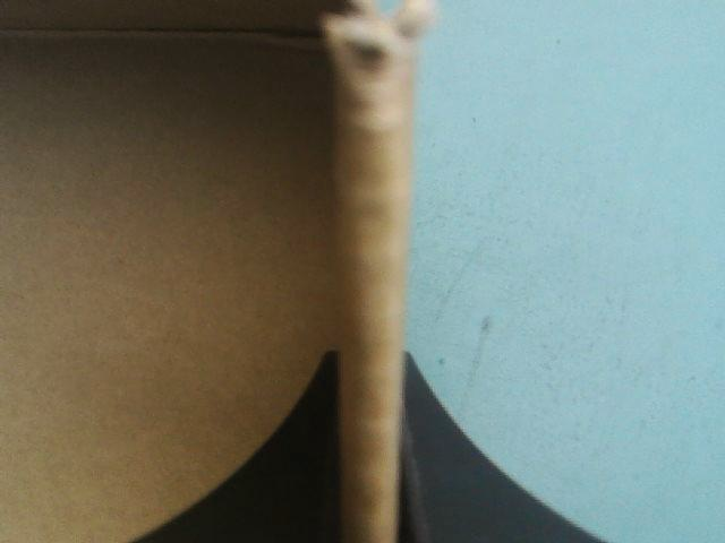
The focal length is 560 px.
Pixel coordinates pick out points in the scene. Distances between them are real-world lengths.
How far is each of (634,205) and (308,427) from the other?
1.170ft

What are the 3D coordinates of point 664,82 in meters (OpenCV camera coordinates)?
(0.216, -0.116, 0.402)

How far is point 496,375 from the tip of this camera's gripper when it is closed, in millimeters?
258

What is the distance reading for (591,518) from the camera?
13.40 inches

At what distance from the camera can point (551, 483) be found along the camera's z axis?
345 millimetres

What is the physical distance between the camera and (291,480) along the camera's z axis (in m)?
0.073

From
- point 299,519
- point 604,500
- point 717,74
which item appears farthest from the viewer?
point 717,74

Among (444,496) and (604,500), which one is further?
(604,500)

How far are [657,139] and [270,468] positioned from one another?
398 mm

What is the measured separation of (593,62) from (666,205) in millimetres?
115

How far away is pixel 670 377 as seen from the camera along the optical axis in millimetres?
357

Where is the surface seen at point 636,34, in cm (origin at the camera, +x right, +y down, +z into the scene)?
(20.0, -15.3, 41.1)

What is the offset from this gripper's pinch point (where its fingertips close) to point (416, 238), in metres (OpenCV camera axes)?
(0.036, -0.037, 0.258)

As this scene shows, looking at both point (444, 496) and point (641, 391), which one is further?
point (641, 391)

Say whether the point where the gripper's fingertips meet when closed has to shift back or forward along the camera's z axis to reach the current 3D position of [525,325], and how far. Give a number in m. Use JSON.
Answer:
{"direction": "forward", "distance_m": 0.244}

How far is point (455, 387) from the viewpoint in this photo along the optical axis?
0.359 m

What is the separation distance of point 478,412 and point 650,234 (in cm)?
16.6

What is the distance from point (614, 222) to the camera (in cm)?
38.0

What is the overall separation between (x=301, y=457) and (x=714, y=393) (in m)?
0.363

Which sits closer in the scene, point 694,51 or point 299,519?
point 299,519

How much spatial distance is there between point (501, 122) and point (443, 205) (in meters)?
0.074

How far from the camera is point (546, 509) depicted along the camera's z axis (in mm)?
66

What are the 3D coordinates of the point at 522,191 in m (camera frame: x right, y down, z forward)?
(0.111, -0.037, 0.386)

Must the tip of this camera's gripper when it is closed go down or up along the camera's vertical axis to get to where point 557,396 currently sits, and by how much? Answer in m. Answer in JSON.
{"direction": "down", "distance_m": 0.064}

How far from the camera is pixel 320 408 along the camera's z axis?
0.093m

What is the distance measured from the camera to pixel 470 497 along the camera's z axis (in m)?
0.069

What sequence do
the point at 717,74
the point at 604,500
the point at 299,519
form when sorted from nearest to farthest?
the point at 299,519, the point at 604,500, the point at 717,74
